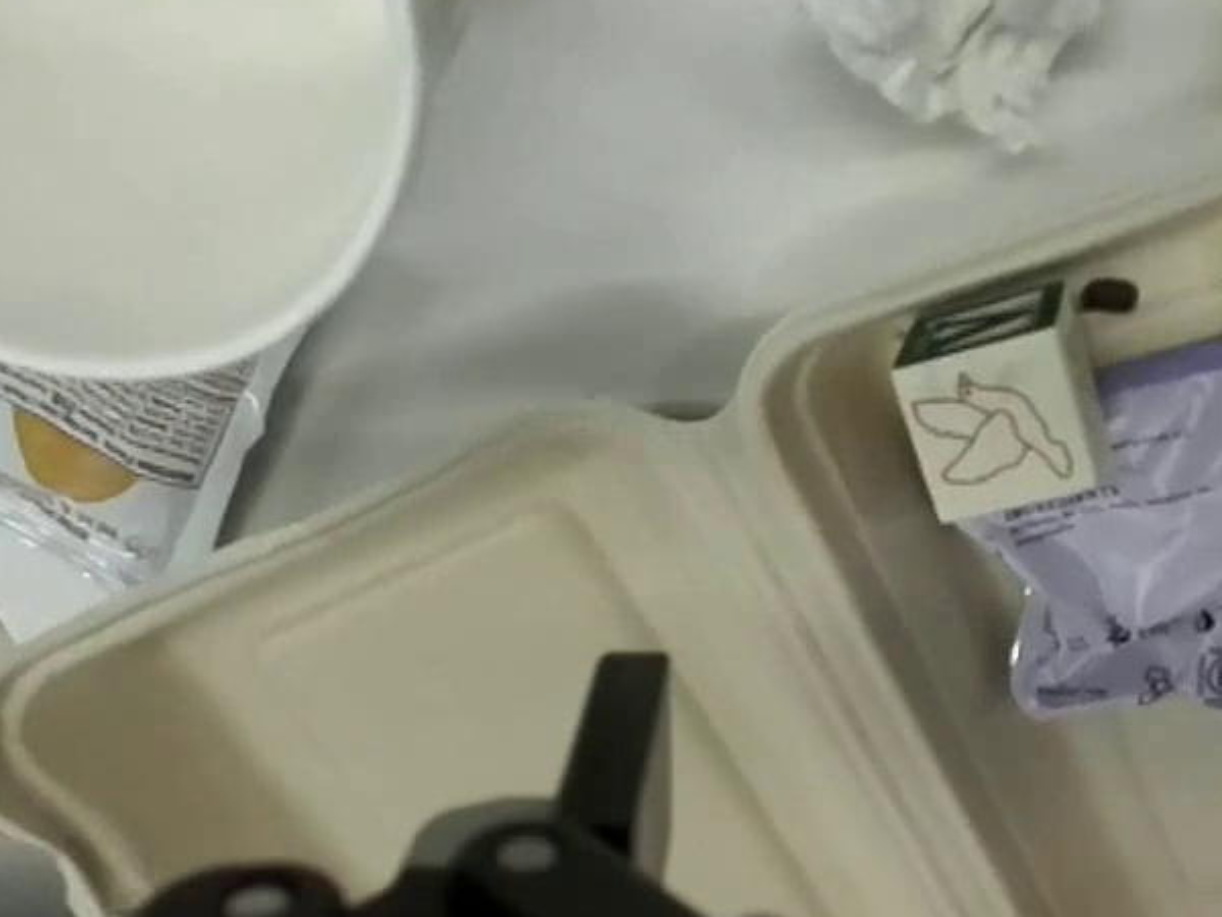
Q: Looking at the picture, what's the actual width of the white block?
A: 1.3 inches
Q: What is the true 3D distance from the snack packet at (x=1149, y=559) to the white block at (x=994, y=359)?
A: 2.3 inches
